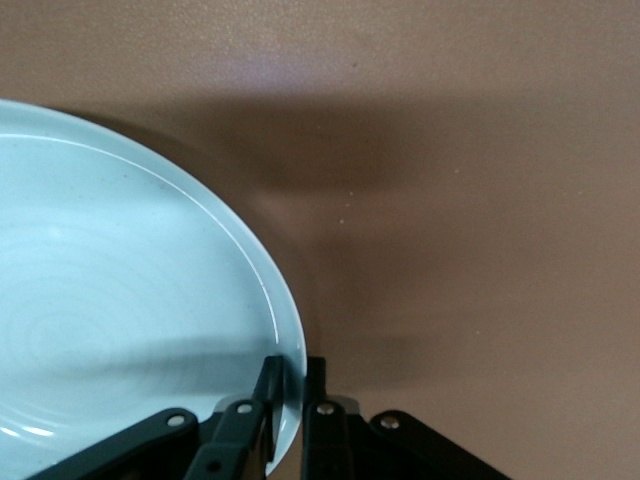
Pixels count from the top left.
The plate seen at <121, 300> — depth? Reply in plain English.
14.1 centimetres from the camera.
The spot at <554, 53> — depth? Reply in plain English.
12.1 centimetres from the camera.
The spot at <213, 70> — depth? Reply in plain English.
11.6 centimetres from the camera.
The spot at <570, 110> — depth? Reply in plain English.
12.8 centimetres from the camera.
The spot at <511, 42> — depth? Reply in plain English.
11.9 centimetres from the camera.
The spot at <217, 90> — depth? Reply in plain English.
11.9 centimetres from the camera.
